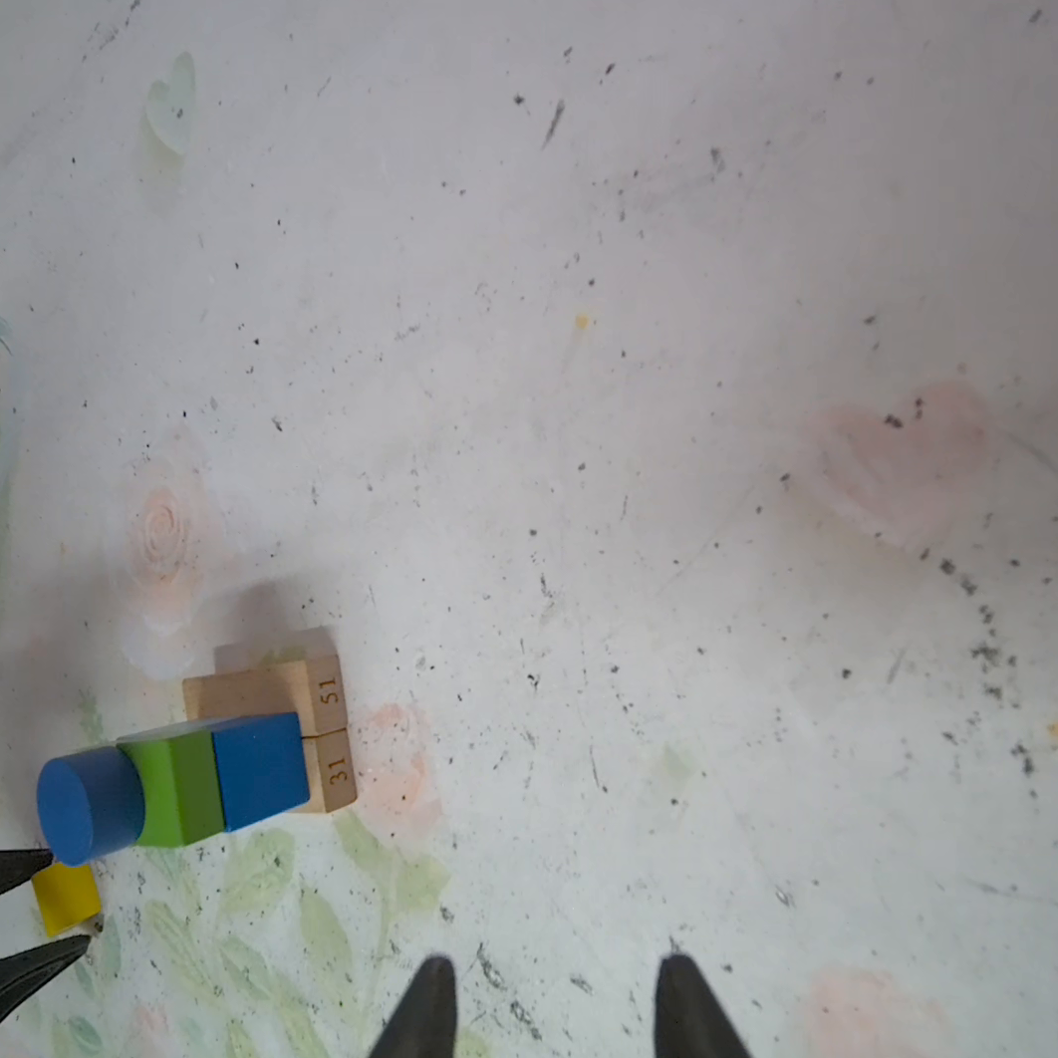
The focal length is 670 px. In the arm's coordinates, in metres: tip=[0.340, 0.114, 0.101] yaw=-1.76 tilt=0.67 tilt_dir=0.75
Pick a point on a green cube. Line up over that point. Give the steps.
Green cube: at (170, 753)
Going straight down, the gripper lands at: (736, 794)
Offset right in the picture ≈ -0.148 m
Offset up in the picture ≈ 0.002 m
Picture right, in the arm's axes = (cos(yaw), sin(yaw)) = (cos(-1.76), sin(-1.76)) = (-0.188, -0.982)
Picture up, in the arm's axes = (-sin(yaw), cos(yaw)) = (0.982, -0.188)
Move = offset right × picture right + offset up × picture up = -0.148 × (-0.188, -0.982) + 0.002 × (0.982, -0.188) = (0.030, 0.145) m
Goal = tip + move = (0.340, 0.114) + (0.030, 0.145) = (0.370, 0.259) m
Distance to move = √(0.030² + 0.145²) = 0.148 m
Lined up before the move (within 0.02 m)? 0.148 ≥ 0.02, so no
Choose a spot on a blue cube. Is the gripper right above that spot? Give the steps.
Blue cube: at (257, 744)
Going straight down, the gripper lands at: (736, 794)
Offset right in the picture ≈ -0.146 m
Offset up in the picture ≈ -0.002 m
Picture right, in the arm's axes = (cos(yaw), sin(yaw)) = (cos(-1.76), sin(-1.76)) = (-0.188, -0.982)
Picture up, in the arm's axes = (-sin(yaw), cos(yaw)) = (0.982, -0.188)
Move = offset right × picture right + offset up × picture up = -0.146 × (-0.188, -0.982) + (-0.002) × (0.982, -0.188) = (0.025, 0.144) m
Goal = tip + move = (0.340, 0.114) + (0.025, 0.144) = (0.365, 0.258) m
Distance to move = √(0.025² + 0.144²) = 0.146 m
Lined up (within 0.02 m)? 0.146 ≥ 0.02, so no
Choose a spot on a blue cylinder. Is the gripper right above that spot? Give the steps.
Blue cylinder: at (91, 803)
Going straight down, the gripper lands at: (736, 794)
Offset right in the picture ≈ -0.161 m
Offset up in the picture ≈ -0.009 m
Picture right, in the arm's axes = (cos(yaw), sin(yaw)) = (cos(-1.76), sin(-1.76)) = (-0.188, -0.982)
Picture up, in the arm's axes = (-sin(yaw), cos(yaw)) = (0.982, -0.188)
Move = offset right × picture right + offset up × picture up = -0.161 × (-0.188, -0.982) + (-0.009) × (0.982, -0.188) = (0.021, 0.160) m
Goal = tip + move = (0.340, 0.114) + (0.021, 0.160) = (0.361, 0.274) m
Distance to move = √(0.021² + 0.160²) = 0.161 m
Lined up (within 0.02 m)? 0.161 ≥ 0.02, so no
